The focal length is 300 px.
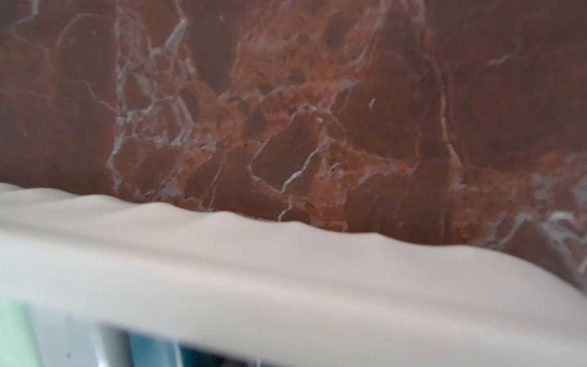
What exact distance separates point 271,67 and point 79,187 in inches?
3.61

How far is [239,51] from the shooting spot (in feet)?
0.329

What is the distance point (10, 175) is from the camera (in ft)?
0.440

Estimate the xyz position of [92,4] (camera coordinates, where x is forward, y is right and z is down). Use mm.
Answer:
(111, -71, -59)

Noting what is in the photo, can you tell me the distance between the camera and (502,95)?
8.3cm

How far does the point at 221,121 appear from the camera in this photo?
0.105 m

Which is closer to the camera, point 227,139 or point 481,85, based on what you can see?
point 481,85

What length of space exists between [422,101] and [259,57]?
0.173 feet

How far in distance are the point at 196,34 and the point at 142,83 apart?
0.087 ft

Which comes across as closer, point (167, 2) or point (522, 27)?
point (522, 27)

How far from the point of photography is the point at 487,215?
8.9 centimetres

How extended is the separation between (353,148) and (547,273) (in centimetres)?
6.8

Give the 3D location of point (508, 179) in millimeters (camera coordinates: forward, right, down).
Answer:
(86, 63, -1)

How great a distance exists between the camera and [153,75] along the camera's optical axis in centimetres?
10.9

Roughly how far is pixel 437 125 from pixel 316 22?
0.047m

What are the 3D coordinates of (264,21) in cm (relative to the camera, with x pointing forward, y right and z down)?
(9.7, -0.9, -4.8)

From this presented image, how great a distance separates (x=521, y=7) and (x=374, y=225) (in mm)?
69

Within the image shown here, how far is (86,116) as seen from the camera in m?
0.119

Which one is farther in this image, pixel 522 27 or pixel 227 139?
pixel 227 139

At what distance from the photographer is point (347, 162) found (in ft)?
0.317

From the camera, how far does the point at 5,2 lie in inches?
4.75
